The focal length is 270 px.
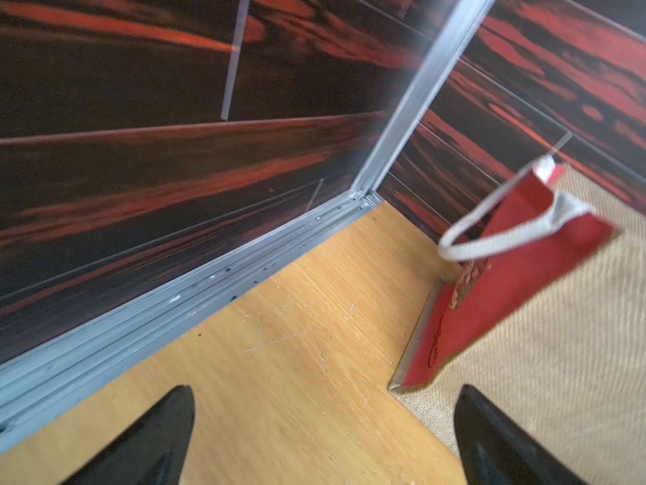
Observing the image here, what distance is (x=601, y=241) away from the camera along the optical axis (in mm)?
184

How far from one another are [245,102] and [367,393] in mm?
298

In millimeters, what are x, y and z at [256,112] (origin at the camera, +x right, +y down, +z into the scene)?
(-63, -116, 259)

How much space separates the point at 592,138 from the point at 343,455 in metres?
0.517

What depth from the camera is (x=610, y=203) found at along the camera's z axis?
1.064 ft

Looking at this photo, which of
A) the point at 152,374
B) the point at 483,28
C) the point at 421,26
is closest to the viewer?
the point at 152,374

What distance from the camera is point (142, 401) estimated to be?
21.4 centimetres

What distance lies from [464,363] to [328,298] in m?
0.166

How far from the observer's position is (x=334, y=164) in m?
0.478

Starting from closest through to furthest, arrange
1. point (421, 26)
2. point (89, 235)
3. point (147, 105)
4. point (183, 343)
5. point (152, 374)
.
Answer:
point (147, 105) < point (89, 235) < point (152, 374) < point (183, 343) < point (421, 26)

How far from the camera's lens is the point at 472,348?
241 millimetres

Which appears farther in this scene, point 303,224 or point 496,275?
point 303,224

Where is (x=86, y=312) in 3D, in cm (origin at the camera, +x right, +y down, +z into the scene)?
(-22.8, 6.3, 25.7)

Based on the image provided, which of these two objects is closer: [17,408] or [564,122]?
[17,408]

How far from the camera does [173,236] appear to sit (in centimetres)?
28.3

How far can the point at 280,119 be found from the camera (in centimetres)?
29.2

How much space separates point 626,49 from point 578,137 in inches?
4.04

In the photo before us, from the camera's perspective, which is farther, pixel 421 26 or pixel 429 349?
pixel 421 26

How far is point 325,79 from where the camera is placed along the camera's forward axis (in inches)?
11.97

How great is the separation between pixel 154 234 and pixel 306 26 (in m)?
0.226

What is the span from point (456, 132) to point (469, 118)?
27 mm

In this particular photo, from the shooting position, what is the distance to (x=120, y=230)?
227 mm

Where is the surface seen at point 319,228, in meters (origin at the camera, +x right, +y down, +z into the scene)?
(-0.005, -0.022, 0.465)
